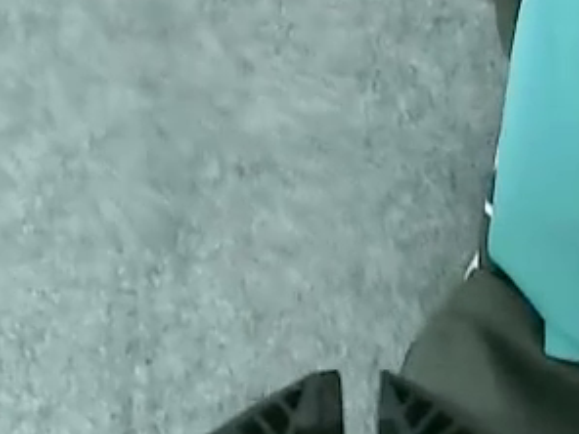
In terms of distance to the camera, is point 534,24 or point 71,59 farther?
point 71,59

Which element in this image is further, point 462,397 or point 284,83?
point 284,83

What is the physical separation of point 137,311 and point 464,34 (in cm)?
15.0

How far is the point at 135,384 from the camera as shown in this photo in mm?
301

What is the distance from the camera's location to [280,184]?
0.310 metres

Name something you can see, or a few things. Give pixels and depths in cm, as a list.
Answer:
- dark olive shirt (546,384): 24.6 cm

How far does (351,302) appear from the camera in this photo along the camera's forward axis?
0.973ft

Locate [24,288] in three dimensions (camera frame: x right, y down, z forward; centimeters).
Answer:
(-9.0, 2.5, 31.3)

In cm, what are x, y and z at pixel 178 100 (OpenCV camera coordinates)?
(-3.9, -4.1, 32.2)

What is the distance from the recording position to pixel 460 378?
25.2 cm

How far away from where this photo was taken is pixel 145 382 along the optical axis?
0.301 m

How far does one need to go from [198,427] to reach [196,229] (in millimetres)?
67

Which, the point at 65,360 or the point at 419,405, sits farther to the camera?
the point at 65,360

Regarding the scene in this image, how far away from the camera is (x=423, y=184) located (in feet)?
0.993

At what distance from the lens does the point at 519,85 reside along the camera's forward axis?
24.9cm

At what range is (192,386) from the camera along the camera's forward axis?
0.978ft

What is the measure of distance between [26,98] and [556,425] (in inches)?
8.47
